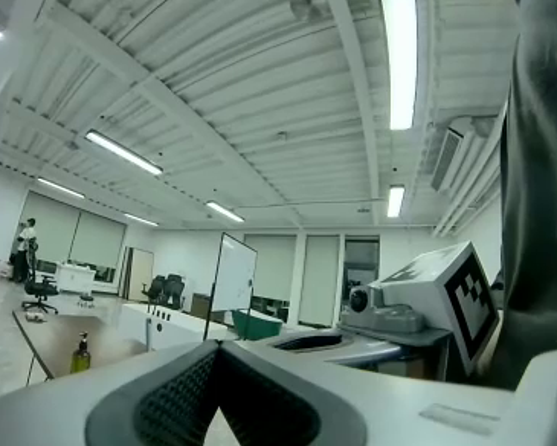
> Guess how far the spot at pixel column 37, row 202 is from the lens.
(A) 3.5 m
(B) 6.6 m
A
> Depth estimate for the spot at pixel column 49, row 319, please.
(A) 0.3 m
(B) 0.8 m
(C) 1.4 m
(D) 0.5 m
B
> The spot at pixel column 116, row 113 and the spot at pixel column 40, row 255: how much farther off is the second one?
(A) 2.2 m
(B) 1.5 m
B
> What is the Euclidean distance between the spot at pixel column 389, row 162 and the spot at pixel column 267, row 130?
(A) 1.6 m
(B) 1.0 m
A
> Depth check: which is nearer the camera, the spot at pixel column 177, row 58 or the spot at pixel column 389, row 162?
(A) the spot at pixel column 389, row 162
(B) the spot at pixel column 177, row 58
B
